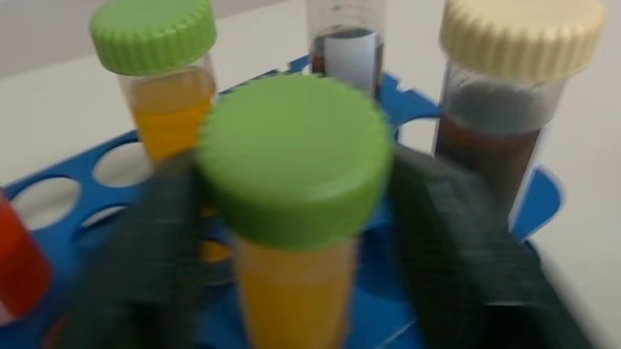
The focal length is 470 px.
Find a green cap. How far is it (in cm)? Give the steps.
Location: (294, 153)
Endpoints: (198, 162), (391, 162)
Size in pixels = 391 − 198 = 193 px
Real size ≈ 3.6 cm
Depth = focal length × real size / size in pixels = 470 × 3.6 / 193 = 8.8 cm
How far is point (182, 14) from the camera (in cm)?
12.5
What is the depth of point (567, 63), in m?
0.103
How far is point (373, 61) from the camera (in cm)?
17.5
